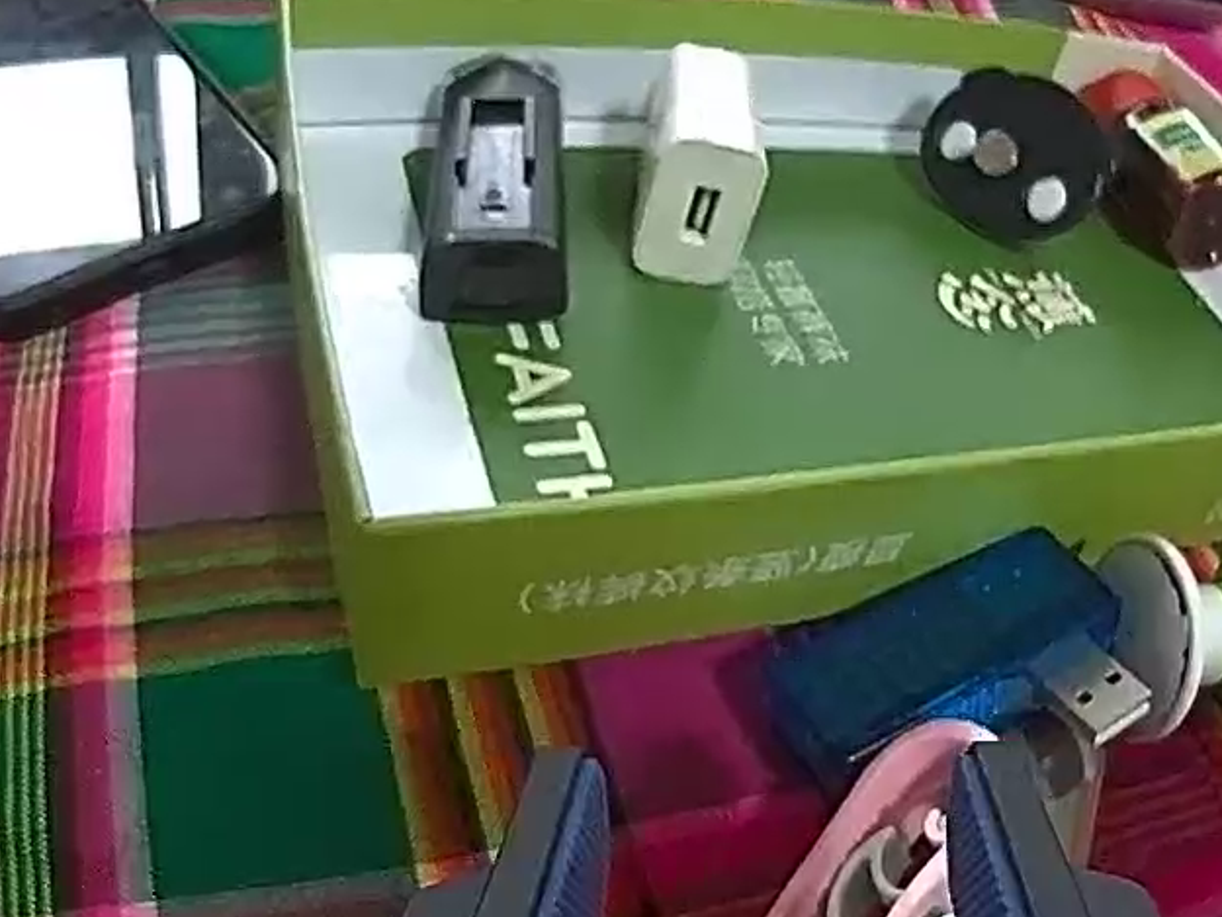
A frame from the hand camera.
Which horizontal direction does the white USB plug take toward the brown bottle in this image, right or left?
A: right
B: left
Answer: A
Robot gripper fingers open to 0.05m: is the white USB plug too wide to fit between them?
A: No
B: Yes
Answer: A
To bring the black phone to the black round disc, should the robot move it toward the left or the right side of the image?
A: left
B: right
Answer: B
